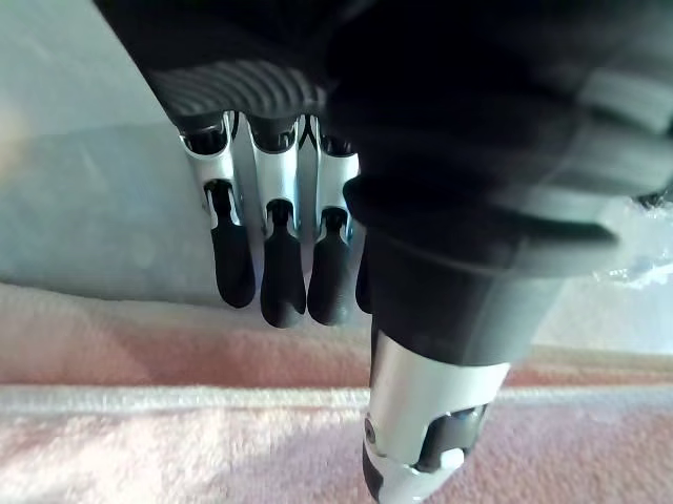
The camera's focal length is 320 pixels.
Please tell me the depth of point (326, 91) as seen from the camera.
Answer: 6.4 cm
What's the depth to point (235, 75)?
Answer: 7.3 cm
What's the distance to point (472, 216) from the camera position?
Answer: 5.0 cm
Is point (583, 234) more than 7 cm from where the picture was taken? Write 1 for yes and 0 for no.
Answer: 0
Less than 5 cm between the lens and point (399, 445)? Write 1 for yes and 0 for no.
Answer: 0
